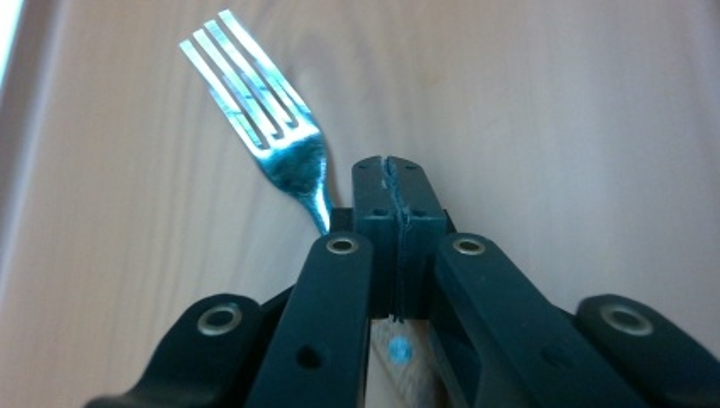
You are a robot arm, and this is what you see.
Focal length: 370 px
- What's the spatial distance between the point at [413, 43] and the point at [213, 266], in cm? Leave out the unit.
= 10.0
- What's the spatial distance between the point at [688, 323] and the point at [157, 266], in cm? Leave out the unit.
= 15.8
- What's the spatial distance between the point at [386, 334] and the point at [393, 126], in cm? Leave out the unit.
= 6.3
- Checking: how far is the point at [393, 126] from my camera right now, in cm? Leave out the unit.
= 11.8
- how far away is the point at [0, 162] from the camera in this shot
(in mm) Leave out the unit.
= 154
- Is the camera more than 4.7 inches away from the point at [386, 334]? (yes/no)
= no
